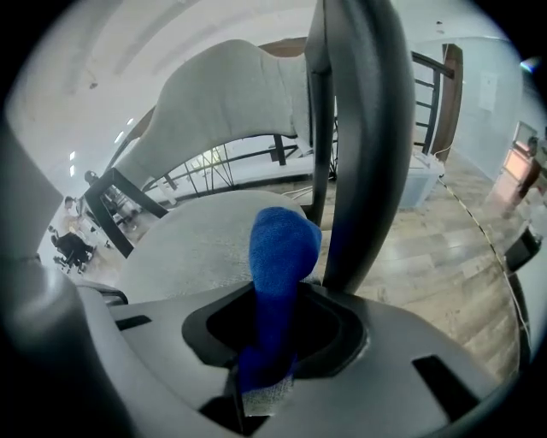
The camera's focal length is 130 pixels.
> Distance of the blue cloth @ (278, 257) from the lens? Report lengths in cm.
9.1cm.
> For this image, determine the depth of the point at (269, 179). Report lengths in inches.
41.0in.
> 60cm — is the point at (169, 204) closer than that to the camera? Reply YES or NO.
NO.
